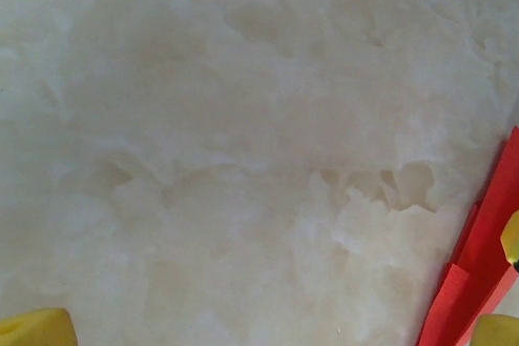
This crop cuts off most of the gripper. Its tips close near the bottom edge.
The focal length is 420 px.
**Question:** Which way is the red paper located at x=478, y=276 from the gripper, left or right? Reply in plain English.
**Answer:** The red paper is positioned to the gripper's right.

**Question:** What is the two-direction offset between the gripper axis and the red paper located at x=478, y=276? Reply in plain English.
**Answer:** In the gripper's own frame, pointing the fingers straight at the red paper located at x=478, y=276 calls for a shift of 11.8 centimetres to the right and 8.0 centimetres down.

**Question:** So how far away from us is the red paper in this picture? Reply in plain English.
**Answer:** The red paper lies at roughly 23.6 centimetres from the camera.

